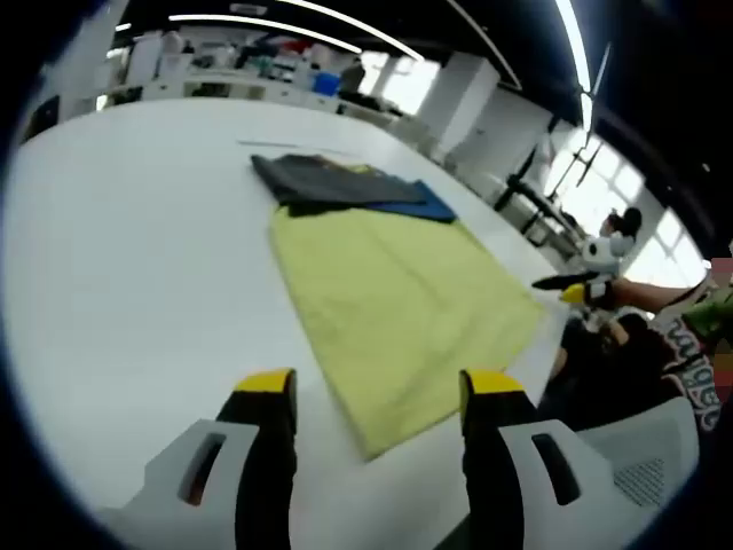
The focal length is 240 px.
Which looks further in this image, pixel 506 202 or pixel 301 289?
pixel 506 202

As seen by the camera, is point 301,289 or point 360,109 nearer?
point 301,289

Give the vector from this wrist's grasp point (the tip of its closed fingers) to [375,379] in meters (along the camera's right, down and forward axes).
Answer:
(0.002, 0.023, 0.028)

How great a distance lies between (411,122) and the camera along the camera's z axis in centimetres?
226.9

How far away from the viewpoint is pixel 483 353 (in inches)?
8.43

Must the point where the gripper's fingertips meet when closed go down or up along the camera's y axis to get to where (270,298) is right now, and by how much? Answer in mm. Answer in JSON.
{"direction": "up", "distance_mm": 29}

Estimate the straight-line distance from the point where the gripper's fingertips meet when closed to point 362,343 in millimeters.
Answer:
47

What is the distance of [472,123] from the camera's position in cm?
355.5

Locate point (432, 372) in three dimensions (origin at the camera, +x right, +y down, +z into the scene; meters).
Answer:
(0.043, 0.080, 0.173)

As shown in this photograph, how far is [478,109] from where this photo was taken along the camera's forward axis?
336.9cm

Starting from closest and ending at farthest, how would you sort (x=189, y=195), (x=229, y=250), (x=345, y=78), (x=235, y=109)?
(x=229, y=250) < (x=189, y=195) < (x=235, y=109) < (x=345, y=78)

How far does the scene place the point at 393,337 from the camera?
7.29 inches

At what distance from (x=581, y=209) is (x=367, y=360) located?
4.273 metres

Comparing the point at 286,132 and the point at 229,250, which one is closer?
the point at 229,250

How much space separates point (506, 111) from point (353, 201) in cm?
496.8

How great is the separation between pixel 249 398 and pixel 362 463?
0.263ft

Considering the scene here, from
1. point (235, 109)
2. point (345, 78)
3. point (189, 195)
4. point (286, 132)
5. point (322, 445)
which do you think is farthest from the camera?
point (345, 78)

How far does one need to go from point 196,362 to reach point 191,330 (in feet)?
0.075

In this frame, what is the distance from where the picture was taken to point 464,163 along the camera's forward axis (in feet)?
14.011

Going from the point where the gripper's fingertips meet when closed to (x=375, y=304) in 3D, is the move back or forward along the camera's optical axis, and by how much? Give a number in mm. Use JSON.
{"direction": "forward", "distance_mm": 80}

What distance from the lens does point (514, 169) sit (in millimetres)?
3623

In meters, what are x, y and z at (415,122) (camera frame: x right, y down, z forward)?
(0.422, -1.604, 2.275)

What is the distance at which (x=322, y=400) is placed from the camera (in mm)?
128

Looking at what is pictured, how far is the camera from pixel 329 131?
63.3 centimetres

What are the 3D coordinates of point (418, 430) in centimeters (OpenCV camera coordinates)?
(2.8, 10.6, 13.4)

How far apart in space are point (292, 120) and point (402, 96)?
5.029m

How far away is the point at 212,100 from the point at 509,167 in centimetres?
451.7
